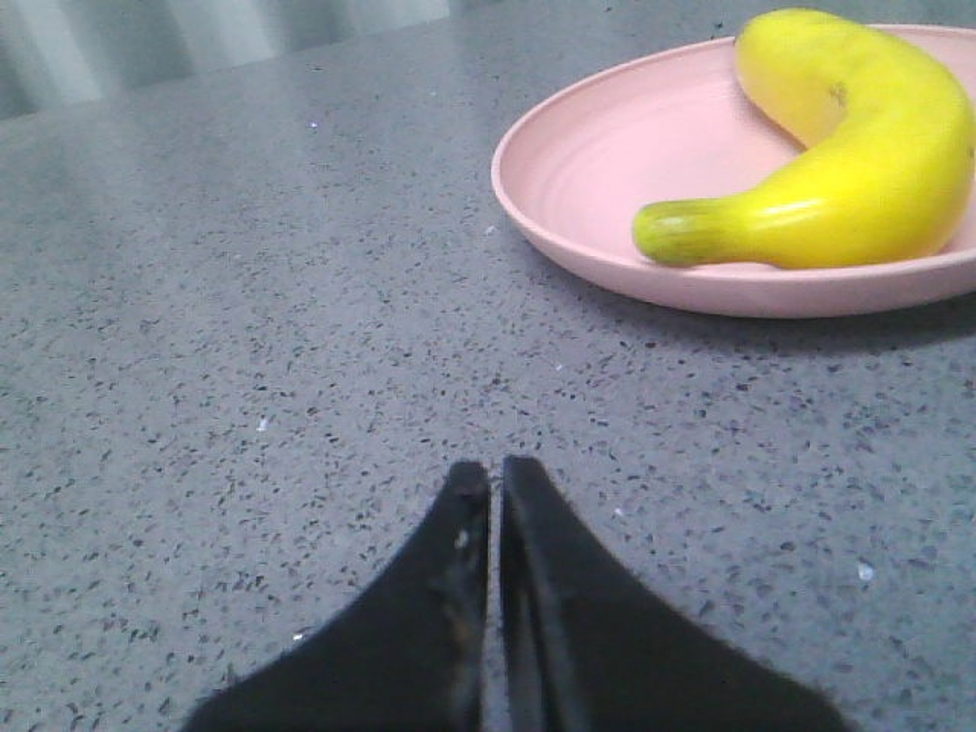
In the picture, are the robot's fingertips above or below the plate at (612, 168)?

Below

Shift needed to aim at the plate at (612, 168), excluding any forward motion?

5.4 centimetres right, then 2.7 centimetres up

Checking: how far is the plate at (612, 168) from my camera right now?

About 31.2 centimetres

